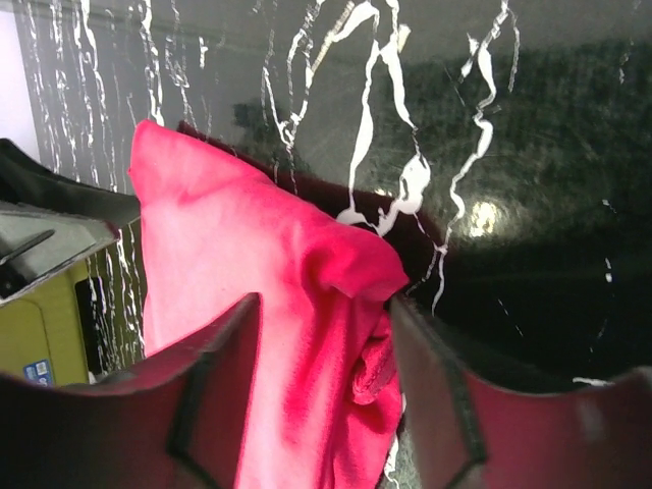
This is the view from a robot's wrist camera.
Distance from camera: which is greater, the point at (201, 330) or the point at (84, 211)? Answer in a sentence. Between the point at (201, 330) and the point at (84, 211), the more distant from the lens is the point at (84, 211).
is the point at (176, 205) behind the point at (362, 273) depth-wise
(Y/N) Y.
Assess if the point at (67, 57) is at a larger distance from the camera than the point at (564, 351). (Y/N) Y.
